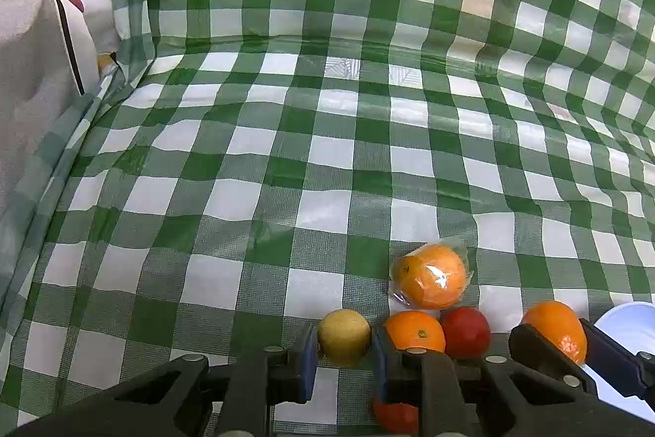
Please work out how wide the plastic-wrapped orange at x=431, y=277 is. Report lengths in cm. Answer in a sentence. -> The plastic-wrapped orange at x=431, y=277 has a width of 3.9 centimeters.
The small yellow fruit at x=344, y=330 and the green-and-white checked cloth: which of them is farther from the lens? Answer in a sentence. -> Comparing the small yellow fruit at x=344, y=330 with the green-and-white checked cloth, the object at greater depth is the green-and-white checked cloth.
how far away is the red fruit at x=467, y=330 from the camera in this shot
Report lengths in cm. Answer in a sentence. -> The range from the camera to the red fruit at x=467, y=330 is 19.5 centimeters.
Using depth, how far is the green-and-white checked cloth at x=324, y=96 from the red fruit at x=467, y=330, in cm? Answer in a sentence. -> The 3D distance between the green-and-white checked cloth at x=324, y=96 and the red fruit at x=467, y=330 comes to 22.1 centimeters.
